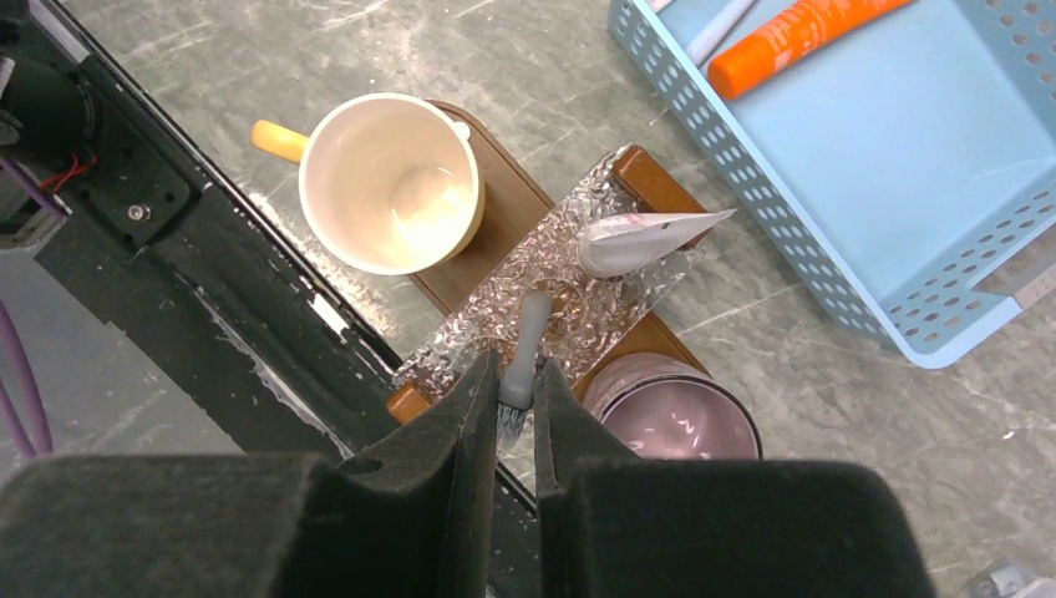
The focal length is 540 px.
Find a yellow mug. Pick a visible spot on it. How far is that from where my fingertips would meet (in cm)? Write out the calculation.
Where the fingertips would meet: pixel (516, 364), depth: about 14.9 cm
Yellow mug: pixel (390, 187), depth: about 32.6 cm
Ahead = object depth - fingertip depth = 32.6 - 14.9 = 17.7 cm
Right of the fingertips: about -8.3 cm
Down from the fingertips: about -8.4 cm
Total distance = sqrt(ahead^2 + right^2 + down^2) = sqrt(17.7^2 + (-8.3)^2 + (-8.4)^2) = 21.3 cm
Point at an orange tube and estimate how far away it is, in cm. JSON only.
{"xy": [763, 56], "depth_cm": 33.4}
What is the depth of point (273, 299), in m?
0.374
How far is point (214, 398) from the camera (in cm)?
37.6
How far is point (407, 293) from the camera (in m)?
0.375
